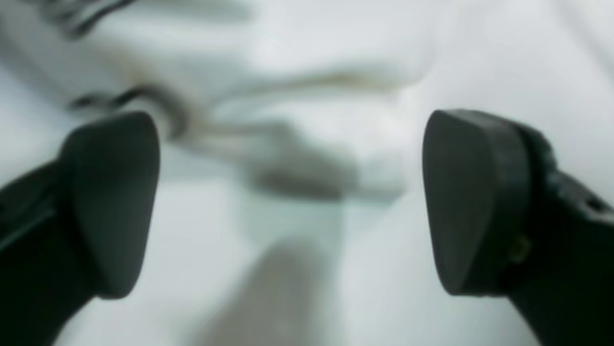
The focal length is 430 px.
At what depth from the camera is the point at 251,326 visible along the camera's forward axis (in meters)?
0.139

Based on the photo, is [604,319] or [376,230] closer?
[604,319]

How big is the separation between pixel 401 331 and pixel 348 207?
0.156ft

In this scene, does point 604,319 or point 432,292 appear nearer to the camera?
point 604,319

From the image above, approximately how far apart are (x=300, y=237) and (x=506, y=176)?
0.294 ft

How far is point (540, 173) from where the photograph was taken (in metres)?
0.072

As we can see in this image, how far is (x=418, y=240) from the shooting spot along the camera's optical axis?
0.534 feet

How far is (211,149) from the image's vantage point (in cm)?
14.7

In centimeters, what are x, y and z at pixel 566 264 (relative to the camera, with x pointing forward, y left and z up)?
(7.0, -4.2, -1.5)

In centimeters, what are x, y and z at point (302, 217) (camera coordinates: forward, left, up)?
(15.2, 0.2, -1.6)

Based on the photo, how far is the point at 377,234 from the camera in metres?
0.159

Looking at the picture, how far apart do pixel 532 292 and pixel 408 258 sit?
3.30 inches

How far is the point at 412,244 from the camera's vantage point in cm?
16.2

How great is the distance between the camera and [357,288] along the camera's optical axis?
0.154 m

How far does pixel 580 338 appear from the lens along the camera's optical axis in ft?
0.225

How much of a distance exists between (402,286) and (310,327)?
0.121ft

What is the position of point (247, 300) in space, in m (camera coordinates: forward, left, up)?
(0.141, 0.019, -0.041)

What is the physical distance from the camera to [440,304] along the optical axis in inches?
6.35
